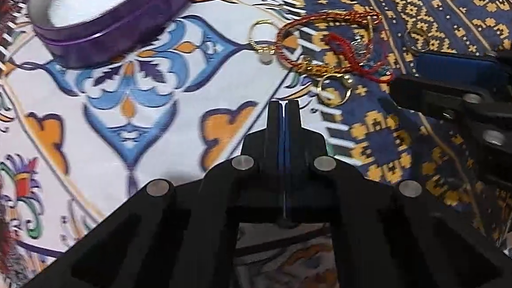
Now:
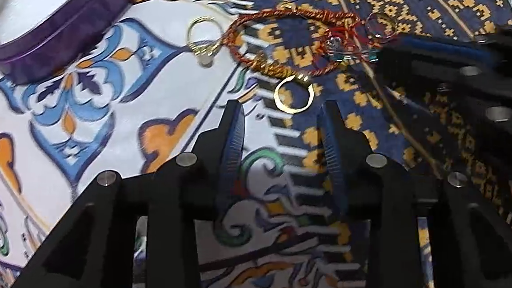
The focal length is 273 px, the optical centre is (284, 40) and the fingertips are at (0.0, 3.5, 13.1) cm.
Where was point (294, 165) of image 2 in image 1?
[344, 155]
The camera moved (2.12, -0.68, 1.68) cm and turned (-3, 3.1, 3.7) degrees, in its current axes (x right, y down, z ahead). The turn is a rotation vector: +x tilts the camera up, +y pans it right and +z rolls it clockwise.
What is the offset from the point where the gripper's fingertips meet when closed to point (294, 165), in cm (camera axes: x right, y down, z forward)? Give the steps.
In image 1: (344, 155)
Lens distortion: too large to triangulate
Depth ~ 11.4 cm
Right of the camera ~ 0.5 cm
Down from the camera ~ 5.6 cm
From the fingertips = (right, down, depth) - fingertips = (0.5, 5.6, 11.4) - (0.0, 3.5, 13.1) = (0.5, 2.1, -1.7) cm
Between the fingers? maybe
